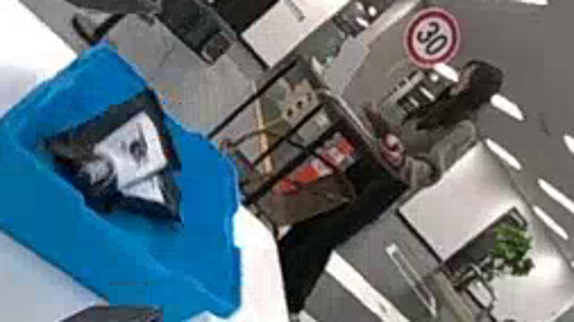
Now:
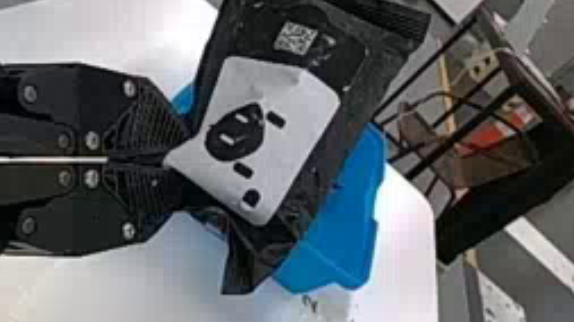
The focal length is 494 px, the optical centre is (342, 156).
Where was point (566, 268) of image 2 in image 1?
[374, 298]
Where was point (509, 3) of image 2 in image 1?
[319, 51]
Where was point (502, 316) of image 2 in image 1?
out of view
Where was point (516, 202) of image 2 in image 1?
[336, 236]
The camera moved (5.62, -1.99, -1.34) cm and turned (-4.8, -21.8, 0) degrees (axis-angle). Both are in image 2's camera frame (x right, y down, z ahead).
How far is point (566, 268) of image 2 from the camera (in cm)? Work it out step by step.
In image 1: (374, 298)
Lens distortion: small
Without the rotation = (374, 298) rotated by (4.8, 21.8, 0) degrees = (575, 266)
Parallax in x = 575 - 566 = 9 px, too small to triangulate
Depth ≈ 397.3 cm
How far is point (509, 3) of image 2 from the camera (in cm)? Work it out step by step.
In image 1: (319, 51)
Lens distortion: small
Without the rotation = (319, 51) rotated by (4.8, 21.8, 0) degrees = (515, -1)
Parallax in x = 515 - 509 = 6 px, too small to triangulate
Depth ≈ 598.8 cm
